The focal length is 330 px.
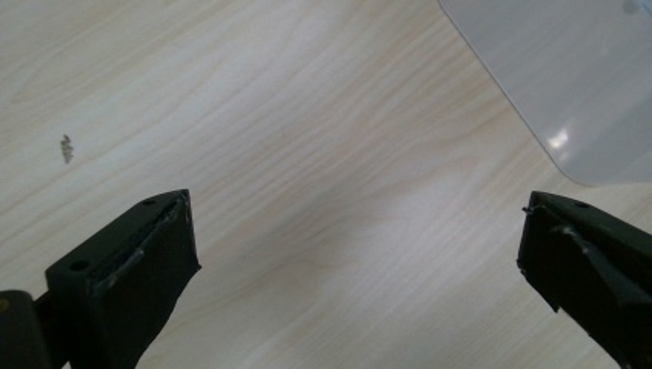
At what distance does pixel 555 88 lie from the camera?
21.1 centimetres

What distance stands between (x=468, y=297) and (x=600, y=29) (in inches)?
7.69

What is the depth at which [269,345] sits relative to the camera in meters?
0.182

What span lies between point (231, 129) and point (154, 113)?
4.4cm

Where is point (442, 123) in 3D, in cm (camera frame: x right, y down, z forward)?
(7.0, -3.7, 20.2)

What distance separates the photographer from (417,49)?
0.205 metres

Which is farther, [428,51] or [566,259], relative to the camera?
[428,51]

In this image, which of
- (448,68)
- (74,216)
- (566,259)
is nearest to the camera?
(566,259)

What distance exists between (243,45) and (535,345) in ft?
0.809

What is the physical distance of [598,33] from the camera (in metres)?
0.217

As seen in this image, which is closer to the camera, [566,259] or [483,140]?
[566,259]

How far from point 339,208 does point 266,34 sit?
112 millimetres

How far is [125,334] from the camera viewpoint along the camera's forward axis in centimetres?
6.3

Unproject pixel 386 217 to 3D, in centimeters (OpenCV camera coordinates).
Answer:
(3.5, 1.9, 19.4)

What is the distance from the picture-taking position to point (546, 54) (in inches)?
8.37

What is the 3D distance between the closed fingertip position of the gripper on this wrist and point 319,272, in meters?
0.087

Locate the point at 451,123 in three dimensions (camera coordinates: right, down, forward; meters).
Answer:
(0.076, -0.037, 0.203)

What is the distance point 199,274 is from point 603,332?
172 mm

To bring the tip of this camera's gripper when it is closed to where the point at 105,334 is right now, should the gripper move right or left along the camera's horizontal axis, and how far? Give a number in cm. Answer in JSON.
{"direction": "left", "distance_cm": 4.9}

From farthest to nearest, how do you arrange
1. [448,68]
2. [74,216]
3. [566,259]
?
[448,68]
[74,216]
[566,259]

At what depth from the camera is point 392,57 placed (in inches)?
8.01

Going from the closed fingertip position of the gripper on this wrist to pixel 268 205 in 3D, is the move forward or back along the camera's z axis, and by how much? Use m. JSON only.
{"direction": "forward", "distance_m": 0.076}

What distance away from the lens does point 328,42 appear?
20.1 cm

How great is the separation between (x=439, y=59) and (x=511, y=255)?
12.7cm

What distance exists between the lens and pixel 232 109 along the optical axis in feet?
0.632

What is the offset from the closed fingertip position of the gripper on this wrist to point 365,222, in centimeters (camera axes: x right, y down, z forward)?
(1.3, 1.4, 7.9)
